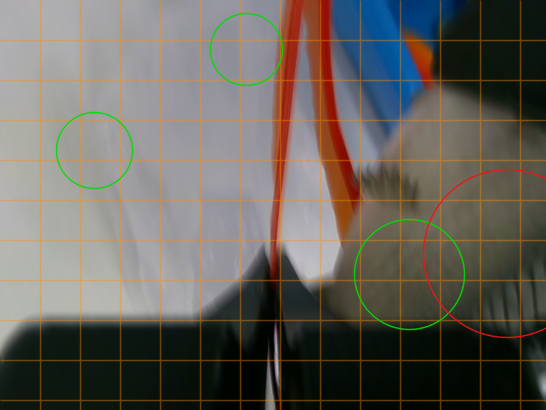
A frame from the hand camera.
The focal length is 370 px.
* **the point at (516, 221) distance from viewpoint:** 8.8 cm
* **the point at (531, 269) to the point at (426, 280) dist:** 2.9 cm
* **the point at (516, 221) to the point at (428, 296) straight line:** 3.5 cm
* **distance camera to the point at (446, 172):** 9.4 cm
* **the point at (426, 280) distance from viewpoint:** 10.8 cm
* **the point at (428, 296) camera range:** 11.1 cm
